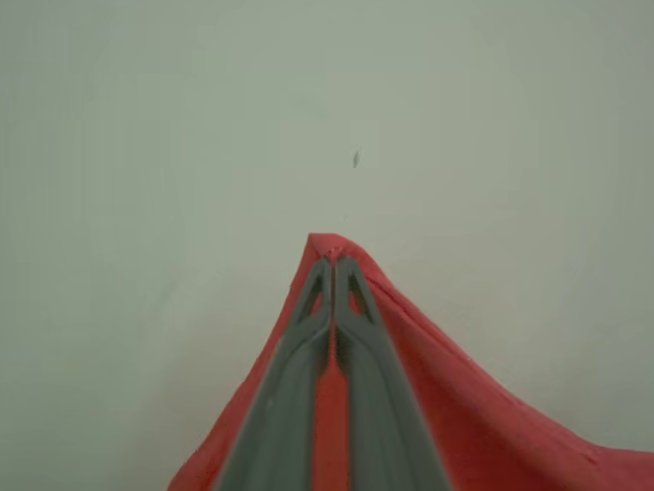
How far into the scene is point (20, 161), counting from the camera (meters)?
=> 0.203 m
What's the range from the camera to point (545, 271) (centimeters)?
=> 33.6 cm
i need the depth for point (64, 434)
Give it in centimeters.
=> 23.1 cm
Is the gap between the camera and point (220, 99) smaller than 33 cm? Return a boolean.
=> True
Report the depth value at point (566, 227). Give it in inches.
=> 13.5 in
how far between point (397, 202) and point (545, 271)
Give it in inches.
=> 6.9 in
